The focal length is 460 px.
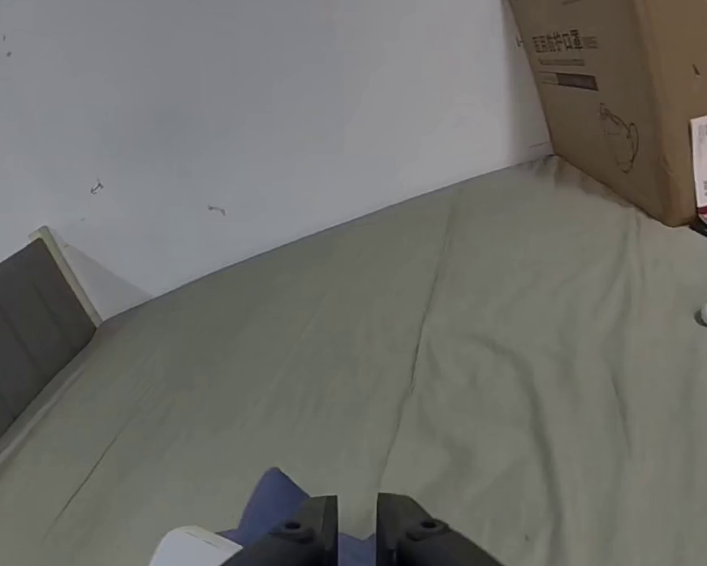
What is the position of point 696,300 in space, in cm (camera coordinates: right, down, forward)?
(39.5, 1.4, 43.6)

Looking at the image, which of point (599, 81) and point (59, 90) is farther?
point (59, 90)

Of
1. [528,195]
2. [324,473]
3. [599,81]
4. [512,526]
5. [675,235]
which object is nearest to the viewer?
[512,526]

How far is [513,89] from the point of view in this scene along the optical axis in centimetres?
107.7

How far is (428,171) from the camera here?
3.868 feet

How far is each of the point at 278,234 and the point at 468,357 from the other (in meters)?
0.86

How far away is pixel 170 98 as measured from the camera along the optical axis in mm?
1128

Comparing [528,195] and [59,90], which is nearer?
[528,195]

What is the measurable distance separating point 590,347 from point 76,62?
4.638 feet

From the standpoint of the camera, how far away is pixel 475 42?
103.4 centimetres

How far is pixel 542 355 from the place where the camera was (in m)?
0.47

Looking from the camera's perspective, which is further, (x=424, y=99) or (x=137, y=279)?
(x=137, y=279)

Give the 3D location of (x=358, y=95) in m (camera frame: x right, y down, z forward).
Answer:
(0.013, -0.475, 1.109)

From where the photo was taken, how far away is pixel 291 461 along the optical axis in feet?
1.54

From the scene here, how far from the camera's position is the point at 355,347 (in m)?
0.63

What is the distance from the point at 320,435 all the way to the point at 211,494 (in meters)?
0.14

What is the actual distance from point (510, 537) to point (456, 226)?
26.69 inches

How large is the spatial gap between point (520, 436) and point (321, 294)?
1.711ft

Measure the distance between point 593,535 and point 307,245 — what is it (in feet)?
3.28

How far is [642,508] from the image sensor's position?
269 millimetres

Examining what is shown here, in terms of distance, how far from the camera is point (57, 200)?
1267mm

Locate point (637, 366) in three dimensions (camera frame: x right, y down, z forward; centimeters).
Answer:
(28.1, 7.9, 39.6)

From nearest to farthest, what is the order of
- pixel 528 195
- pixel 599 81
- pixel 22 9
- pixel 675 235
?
pixel 675 235 → pixel 599 81 → pixel 528 195 → pixel 22 9
